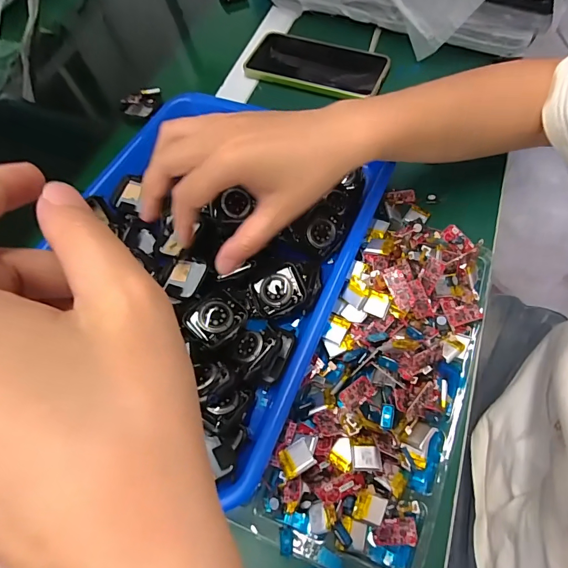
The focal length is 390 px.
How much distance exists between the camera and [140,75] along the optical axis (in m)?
1.671

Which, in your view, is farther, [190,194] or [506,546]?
[506,546]

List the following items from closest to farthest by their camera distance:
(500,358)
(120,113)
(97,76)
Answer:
(500,358) < (97,76) < (120,113)

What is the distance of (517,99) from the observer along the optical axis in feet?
0.940

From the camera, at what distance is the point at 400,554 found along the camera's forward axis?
0.235 metres

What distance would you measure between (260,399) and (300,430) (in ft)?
0.123

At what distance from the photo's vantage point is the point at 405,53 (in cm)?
45.2

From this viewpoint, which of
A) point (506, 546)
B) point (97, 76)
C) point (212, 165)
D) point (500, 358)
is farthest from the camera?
point (97, 76)

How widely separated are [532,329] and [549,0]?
36.1cm

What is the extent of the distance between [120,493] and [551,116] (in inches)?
13.85

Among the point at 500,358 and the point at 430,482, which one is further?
the point at 500,358

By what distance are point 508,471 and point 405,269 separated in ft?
0.777

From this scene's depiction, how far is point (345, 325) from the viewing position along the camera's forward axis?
0.961ft

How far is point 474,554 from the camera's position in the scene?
14.40 inches

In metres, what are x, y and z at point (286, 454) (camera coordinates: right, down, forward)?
(0.003, 0.109, 0.250)

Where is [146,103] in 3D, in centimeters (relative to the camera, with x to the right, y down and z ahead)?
(-15.5, -20.7, 47.5)

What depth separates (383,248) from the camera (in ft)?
0.988

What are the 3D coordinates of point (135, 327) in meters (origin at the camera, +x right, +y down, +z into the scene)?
(-0.038, 0.011, 0.107)

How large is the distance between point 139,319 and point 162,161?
0.182m

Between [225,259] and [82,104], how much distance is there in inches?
69.43

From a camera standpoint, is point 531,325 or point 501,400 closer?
point 501,400

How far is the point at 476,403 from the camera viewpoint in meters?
0.433

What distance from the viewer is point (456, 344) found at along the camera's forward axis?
28.0cm
